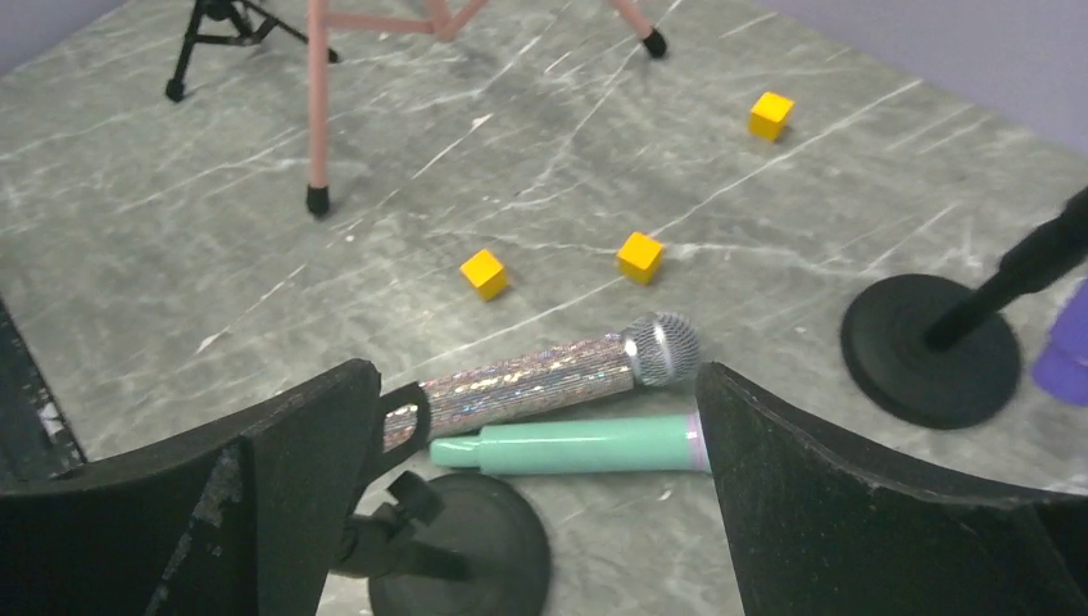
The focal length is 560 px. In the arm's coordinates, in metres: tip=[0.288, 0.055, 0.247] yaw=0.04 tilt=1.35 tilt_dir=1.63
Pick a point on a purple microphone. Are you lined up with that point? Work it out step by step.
Purple microphone: at (1059, 372)
Going straight down, the gripper lands at: (585, 503)
Gap right in the picture ≈ 0.201 m
Gap up in the picture ≈ 0.026 m
Picture right, in the arm's axes = (cos(yaw), sin(yaw)) = (cos(0.04), sin(0.04)) = (0.999, 0.040)
Picture up, in the arm's axes = (-sin(yaw), cos(yaw)) = (-0.040, 0.999)
Move = gap right × picture right + gap up × picture up = 0.201 × (0.999, 0.040) + 0.026 × (-0.040, 0.999) = (0.200, 0.034) m
Goal = tip + move = (0.288, 0.055) + (0.200, 0.034) = (0.488, 0.089) m
Length of the move = √(0.200² + 0.034²) = 0.203 m
Lined up (within 0.02 m)? 0.203 ≥ 0.02, so no
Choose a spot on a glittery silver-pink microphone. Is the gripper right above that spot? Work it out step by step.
Glittery silver-pink microphone: at (583, 371)
Going straight down, the gripper lands at: (585, 503)
Gap right in the picture ≈ 0.003 m
Gap up in the picture ≈ 0.076 m
Picture right, in the arm's axes = (cos(yaw), sin(yaw)) = (cos(0.04), sin(0.04)) = (0.999, 0.040)
Picture up, in the arm's axes = (-sin(yaw), cos(yaw)) = (-0.040, 0.999)
Move = gap right × picture right + gap up × picture up = 0.003 × (0.999, 0.040) + 0.076 × (-0.040, 0.999) = (0.000, 0.076) m
Goal = tip + move = (0.288, 0.055) + (0.000, 0.076) = (0.288, 0.131) m
Length of the move = √(0.000² + 0.076²) = 0.076 m
Lined up (within 0.02 m)? 0.076 ≥ 0.02, so no
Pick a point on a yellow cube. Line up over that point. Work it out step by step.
Yellow cube: at (640, 253)
Going straight down, the gripper lands at: (585, 503)
Gap right in the picture ≈ 0.047 m
Gap up in the picture ≈ 0.171 m
Picture right, in the arm's axes = (cos(yaw), sin(yaw)) = (cos(0.04), sin(0.04)) = (0.999, 0.040)
Picture up, in the arm's axes = (-sin(yaw), cos(yaw)) = (-0.040, 0.999)
Move = gap right × picture right + gap up × picture up = 0.047 × (0.999, 0.040) + 0.171 × (-0.040, 0.999) = (0.040, 0.173) m
Goal = tip + move = (0.288, 0.055) + (0.040, 0.173) = (0.328, 0.228) m
Length of the move = √(0.040² + 0.173²) = 0.178 m
Already lined up (within 0.02 m)? 0.178 ≥ 0.02, so no
